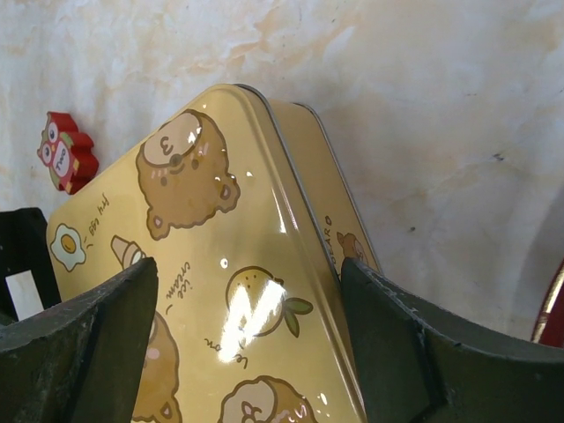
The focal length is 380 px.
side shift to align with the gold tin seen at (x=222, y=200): left 0.012 m
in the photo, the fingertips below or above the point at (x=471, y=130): below
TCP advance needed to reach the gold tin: 0.028 m
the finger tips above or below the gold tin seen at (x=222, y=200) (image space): below
